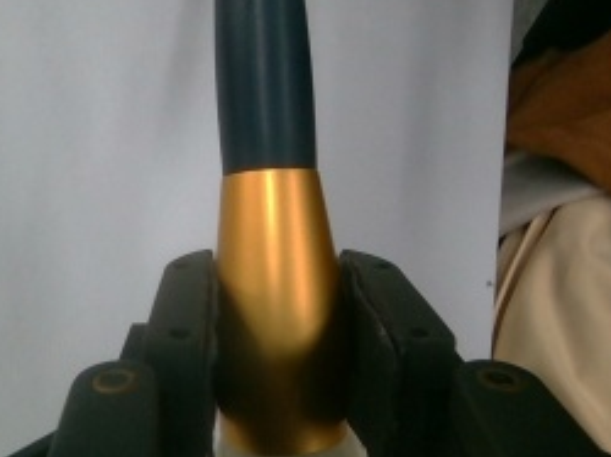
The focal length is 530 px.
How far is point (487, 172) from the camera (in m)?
0.209
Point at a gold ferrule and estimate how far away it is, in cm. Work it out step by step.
Location: (279, 365)
Opposite edges: (281, 169), (281, 453)
Apparent size = 453 − 169 = 284 px
Actual size ≈ 4.0 cm
Depth = focal length × actual size / apparent size = 530 × 4.0 / 284 = 7.5 cm
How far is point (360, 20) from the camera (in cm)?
21.9
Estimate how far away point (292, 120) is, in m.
0.074
